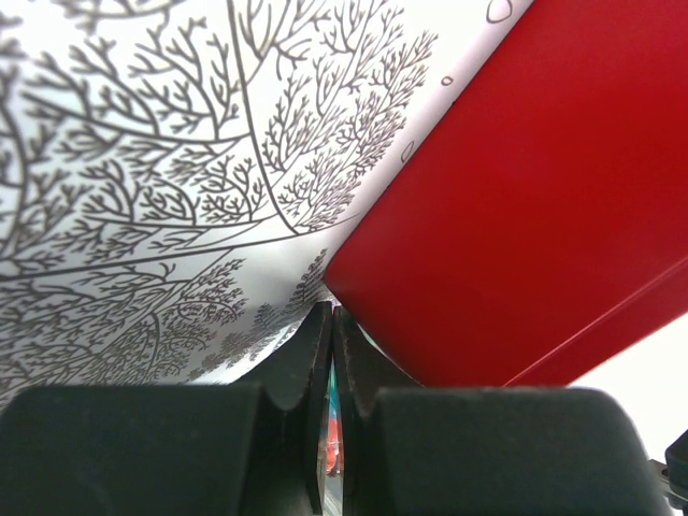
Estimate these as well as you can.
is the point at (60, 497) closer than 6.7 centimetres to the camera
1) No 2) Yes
2
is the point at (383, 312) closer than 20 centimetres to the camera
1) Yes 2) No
1
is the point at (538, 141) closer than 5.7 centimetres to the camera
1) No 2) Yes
1
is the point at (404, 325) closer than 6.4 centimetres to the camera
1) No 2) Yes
1
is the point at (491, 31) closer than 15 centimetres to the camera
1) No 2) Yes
2
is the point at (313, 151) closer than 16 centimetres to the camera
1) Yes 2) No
1
